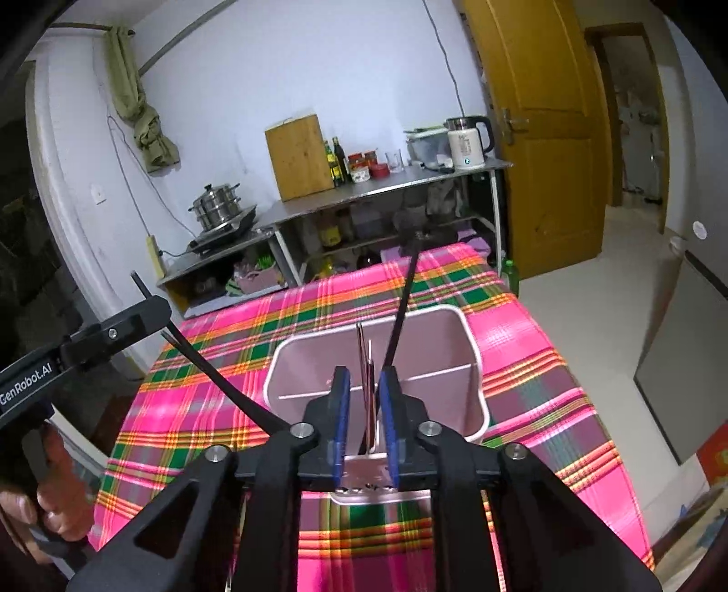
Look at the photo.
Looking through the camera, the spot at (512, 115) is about 95 centimeters away.
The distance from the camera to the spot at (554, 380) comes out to 25 centimeters.
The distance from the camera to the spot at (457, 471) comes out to 6 centimeters.
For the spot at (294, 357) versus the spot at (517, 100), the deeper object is the spot at (517, 100).
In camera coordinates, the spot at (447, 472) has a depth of 6 centimeters.
